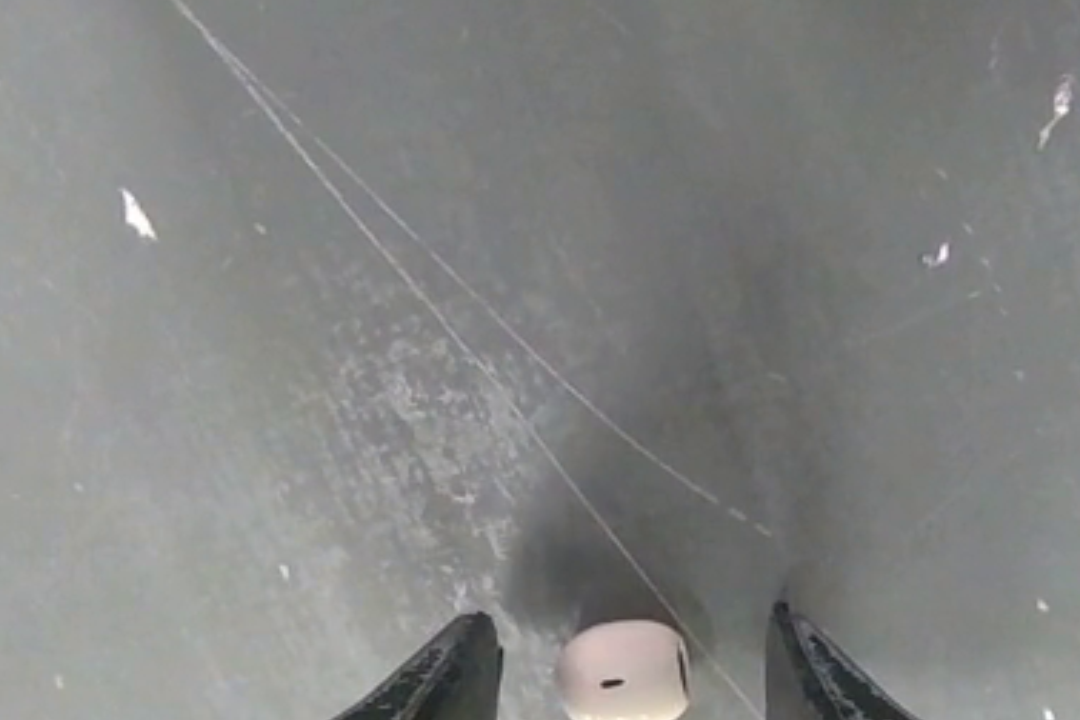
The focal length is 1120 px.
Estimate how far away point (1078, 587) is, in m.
0.141
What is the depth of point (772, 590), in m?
0.149
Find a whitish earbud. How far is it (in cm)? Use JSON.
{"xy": [624, 681], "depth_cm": 14.4}
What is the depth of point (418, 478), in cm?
15.1
